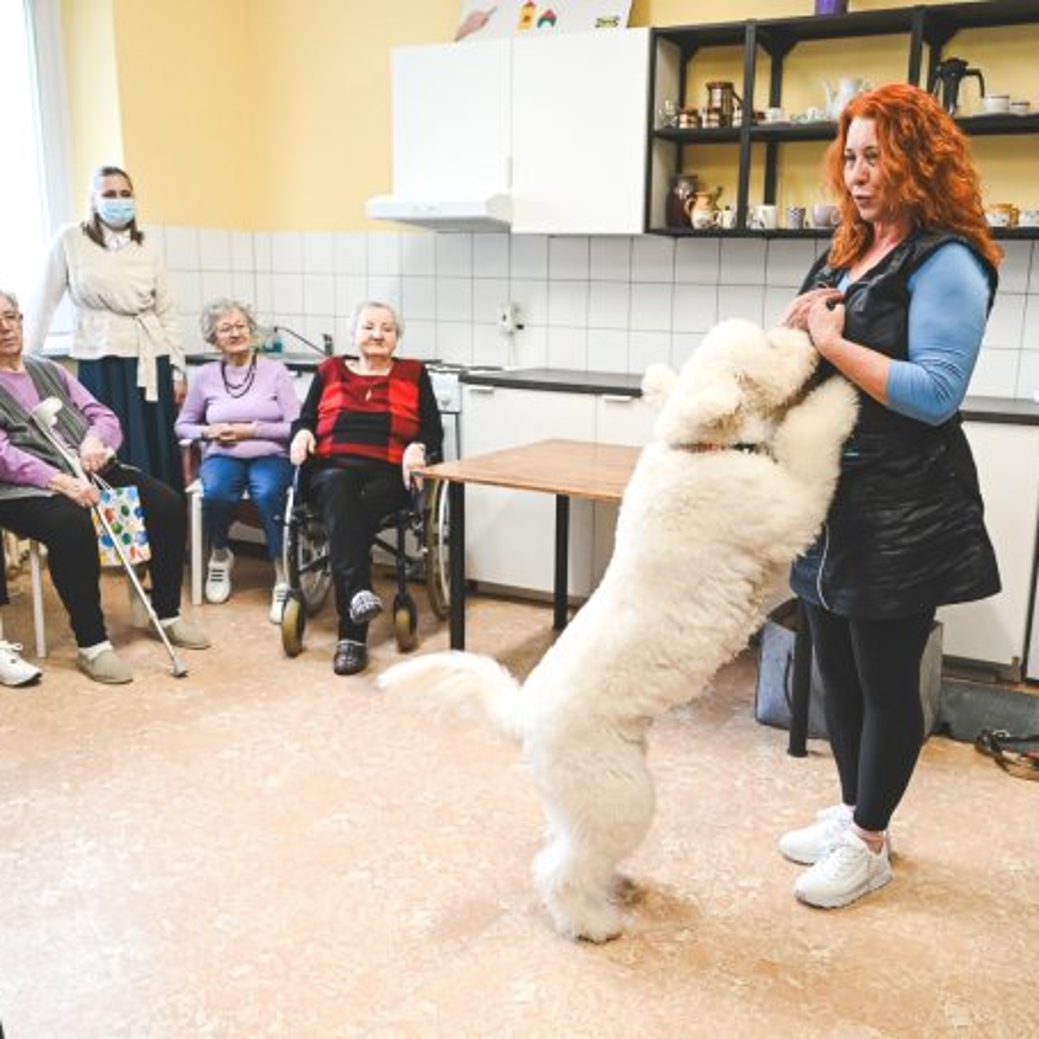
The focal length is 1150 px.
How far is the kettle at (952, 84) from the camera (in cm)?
362.3
